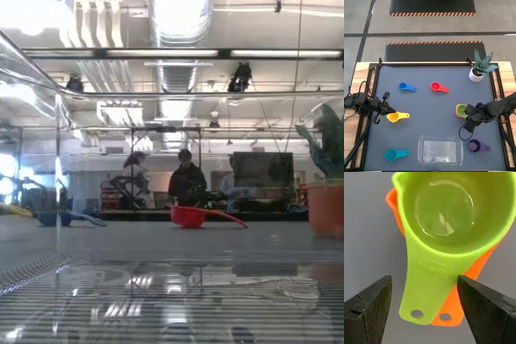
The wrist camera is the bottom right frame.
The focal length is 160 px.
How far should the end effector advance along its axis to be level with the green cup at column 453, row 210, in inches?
2.0 in

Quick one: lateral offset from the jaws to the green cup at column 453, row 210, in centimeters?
2.5 cm to the right

